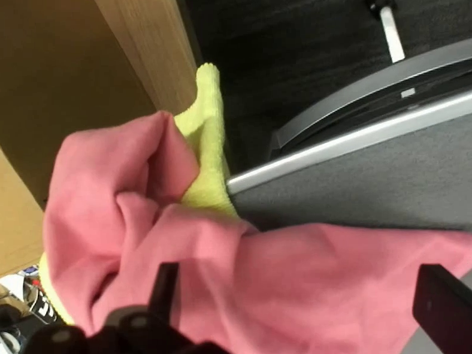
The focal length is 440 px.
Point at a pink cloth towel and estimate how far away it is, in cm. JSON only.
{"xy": [295, 294], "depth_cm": 17.5}
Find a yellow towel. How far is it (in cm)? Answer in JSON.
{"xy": [199, 121], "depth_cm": 26.3}
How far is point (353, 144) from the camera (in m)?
0.188
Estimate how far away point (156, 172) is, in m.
0.219
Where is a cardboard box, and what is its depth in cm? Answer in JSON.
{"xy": [11, 76], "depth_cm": 39.4}
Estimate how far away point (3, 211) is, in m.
0.393
